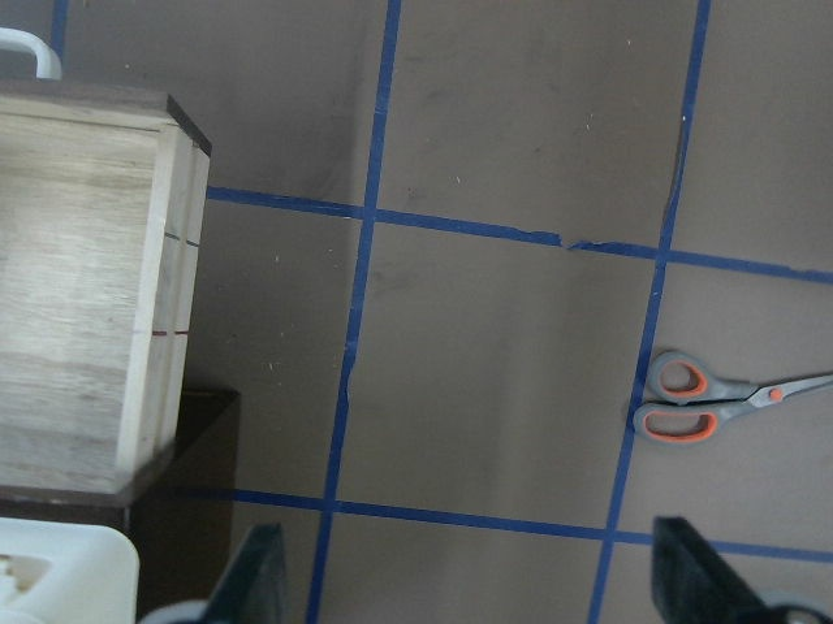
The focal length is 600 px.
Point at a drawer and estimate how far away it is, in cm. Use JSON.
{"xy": [80, 286], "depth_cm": 35.1}
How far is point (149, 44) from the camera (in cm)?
44.6
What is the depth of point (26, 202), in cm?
34.9
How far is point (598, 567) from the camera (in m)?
0.512
